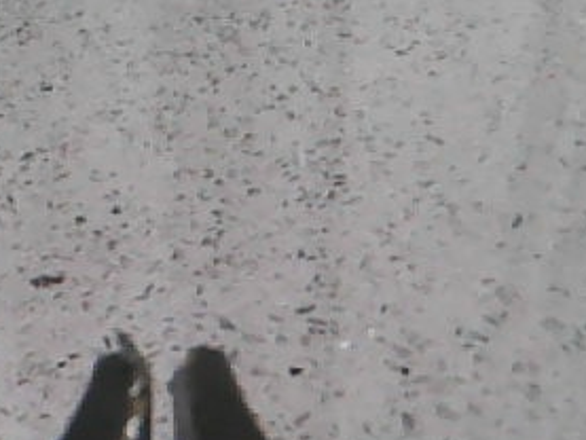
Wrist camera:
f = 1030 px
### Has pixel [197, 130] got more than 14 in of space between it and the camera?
No

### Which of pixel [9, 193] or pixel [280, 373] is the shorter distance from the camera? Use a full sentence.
Measured from the camera, the closer of pixel [9, 193] and pixel [280, 373] is pixel [280, 373].

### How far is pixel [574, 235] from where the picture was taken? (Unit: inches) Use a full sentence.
The estimated depth of pixel [574, 235] from the camera is 7.8 in.

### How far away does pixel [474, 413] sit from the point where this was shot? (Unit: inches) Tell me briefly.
The image puts pixel [474, 413] at a depth of 6.6 in.

